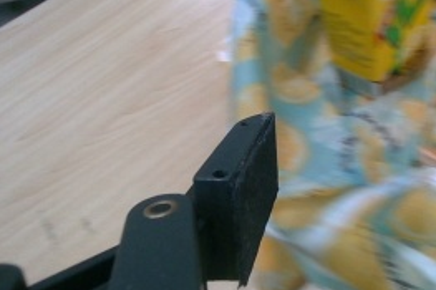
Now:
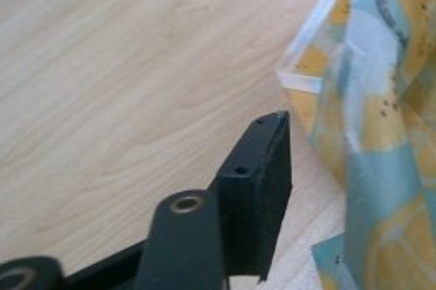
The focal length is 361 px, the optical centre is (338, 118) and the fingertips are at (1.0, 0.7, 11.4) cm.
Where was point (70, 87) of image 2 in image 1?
[78, 84]
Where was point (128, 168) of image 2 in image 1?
[116, 129]
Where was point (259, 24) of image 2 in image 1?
[213, 36]
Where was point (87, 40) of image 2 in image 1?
[92, 54]
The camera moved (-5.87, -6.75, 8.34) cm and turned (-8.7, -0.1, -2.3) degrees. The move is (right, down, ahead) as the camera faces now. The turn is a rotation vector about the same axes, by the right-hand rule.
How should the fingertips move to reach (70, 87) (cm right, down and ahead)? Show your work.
In image 1: (78, 84)
Lens distortion: small
Corrected for the turn = (78, 84) rotated by (8.7, 0.1, 2.3) degrees = (74, 17)
Parallax in y = 17 - 87 = -70 px
Pixels from centre = 17 - 118 = -101 px
Depth = (focal length × move down - pixels from centre × move ahead) / parallax = (361 × (-6.75) - (-101) × 8.34) / (-70) = (-2436.75 - (-842.34)) / (-70) = -1594.41 / (-70) = 22.8 cm
Right of the camera ≈ -17.1 cm
Down from the camera ≈ -2.0 cm
Offset = (right, down, depth) - fingertips = (-17.1, -2.0, 22.8) - (1.0, 0.7, 11.4) = (-18.1, -2.7, 11.4) cm
Between the fingers? no
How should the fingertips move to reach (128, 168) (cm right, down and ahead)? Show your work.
In image 1: (116, 129)
Lens distortion: small
Corrected for the turn = (116, 129) rotated by (8.7, 0.1, 2.3) degrees = (116, 65)
Parallax in y = 65 - 168 = -103 px
Pixels from centre = 65 - 118 = -53 px
Depth = (focal length × move down - pixels from centre × move ahead) / parallax = (361 × (-6.75) - (-53) × 8.34) / (-103) = (-2436.75 - (-442.02)) / (-103) = -1994.73 / (-103) = 19.4 cm
Right of the camera = (x - centre x) × depth / focal length = (128 - 338) × 19.4 / 361 = -11.3 cm
Down from the camera = (y - centre y) × depth / focal length = (168 - 118) × 19.4 / 361 = 2.7 cm
Offset = (right, down, depth) - fingertips = (-11.3, 2.7, 19.4) - (1.0, 0.7, 11.4) = (-12.3, 2.0, 8.0) cm
Between the fingers? no
